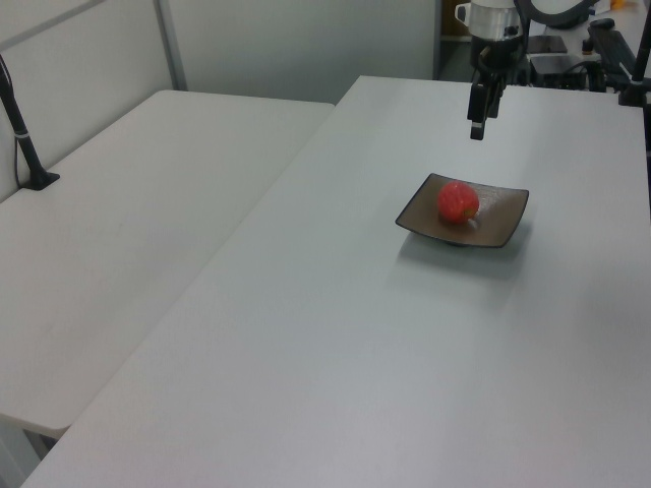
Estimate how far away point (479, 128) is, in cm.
104.3
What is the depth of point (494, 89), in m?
1.027
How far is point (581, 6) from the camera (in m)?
0.822
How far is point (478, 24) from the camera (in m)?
0.965
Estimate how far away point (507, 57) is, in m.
0.988
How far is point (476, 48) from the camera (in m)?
0.996
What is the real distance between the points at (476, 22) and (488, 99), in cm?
13.1
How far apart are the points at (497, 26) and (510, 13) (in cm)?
2.5
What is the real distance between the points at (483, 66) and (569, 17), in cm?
18.0
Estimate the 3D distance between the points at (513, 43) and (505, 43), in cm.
1.4
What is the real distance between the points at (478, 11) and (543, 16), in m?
0.137
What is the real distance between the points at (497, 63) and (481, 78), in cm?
3.5
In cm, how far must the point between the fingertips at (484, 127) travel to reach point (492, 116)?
4.3
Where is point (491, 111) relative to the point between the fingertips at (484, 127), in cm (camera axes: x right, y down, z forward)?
1.9, -3.4, 2.3
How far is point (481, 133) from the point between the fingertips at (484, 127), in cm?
5.2
